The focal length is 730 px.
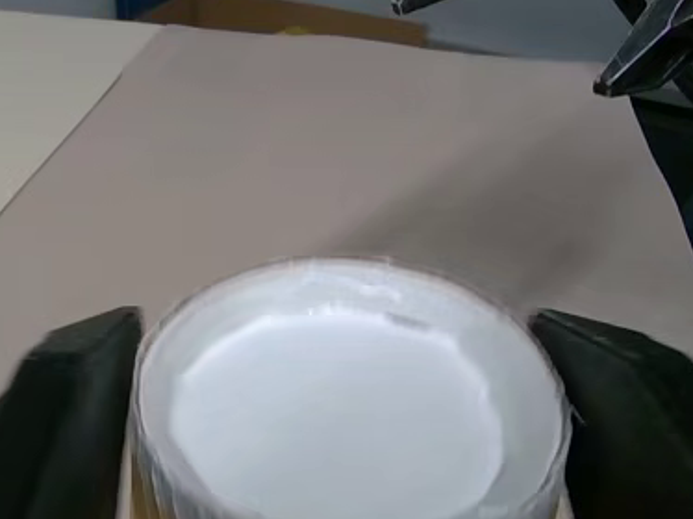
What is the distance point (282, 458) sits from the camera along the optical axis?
0.258ft

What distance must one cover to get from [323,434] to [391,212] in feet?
1.148

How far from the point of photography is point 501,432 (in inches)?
3.31

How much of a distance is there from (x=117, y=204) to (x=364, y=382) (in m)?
0.358

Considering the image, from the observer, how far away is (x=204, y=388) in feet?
0.284

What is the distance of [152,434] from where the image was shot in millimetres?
79

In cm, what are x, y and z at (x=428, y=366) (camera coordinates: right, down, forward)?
(1.0, 1.4, 9.3)

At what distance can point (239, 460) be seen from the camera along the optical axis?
7.7 centimetres

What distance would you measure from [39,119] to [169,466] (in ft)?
1.572

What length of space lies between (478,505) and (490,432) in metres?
0.011

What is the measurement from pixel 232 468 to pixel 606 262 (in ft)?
1.179

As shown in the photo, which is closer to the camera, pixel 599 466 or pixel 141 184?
pixel 599 466

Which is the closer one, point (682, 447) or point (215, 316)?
point (682, 447)

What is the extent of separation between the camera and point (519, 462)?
80mm

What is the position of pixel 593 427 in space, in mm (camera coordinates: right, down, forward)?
(28, 19, 85)

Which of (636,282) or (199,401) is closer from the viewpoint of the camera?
(199,401)

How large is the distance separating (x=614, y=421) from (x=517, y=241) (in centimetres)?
33.9

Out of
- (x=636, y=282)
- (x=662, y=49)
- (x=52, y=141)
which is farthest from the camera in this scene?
(x=52, y=141)

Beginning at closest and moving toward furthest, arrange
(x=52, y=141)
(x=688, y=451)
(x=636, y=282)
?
1. (x=688, y=451)
2. (x=636, y=282)
3. (x=52, y=141)

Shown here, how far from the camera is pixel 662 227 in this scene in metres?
0.435

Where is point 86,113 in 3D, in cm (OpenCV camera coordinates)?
(-18.6, -10.4, 50.9)

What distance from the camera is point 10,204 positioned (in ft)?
1.344

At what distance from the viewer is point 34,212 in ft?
1.334
